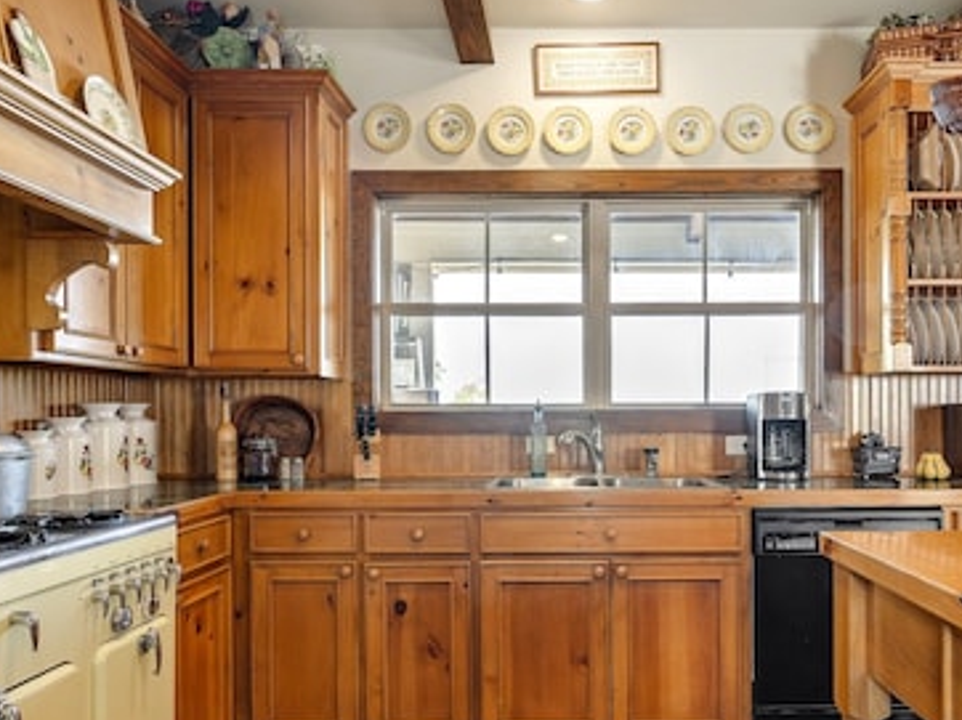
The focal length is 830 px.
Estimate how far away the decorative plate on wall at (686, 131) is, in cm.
338.1
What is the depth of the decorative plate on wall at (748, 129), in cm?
337.7
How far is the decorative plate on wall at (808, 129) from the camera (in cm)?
338.7
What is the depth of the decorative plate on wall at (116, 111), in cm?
216.9
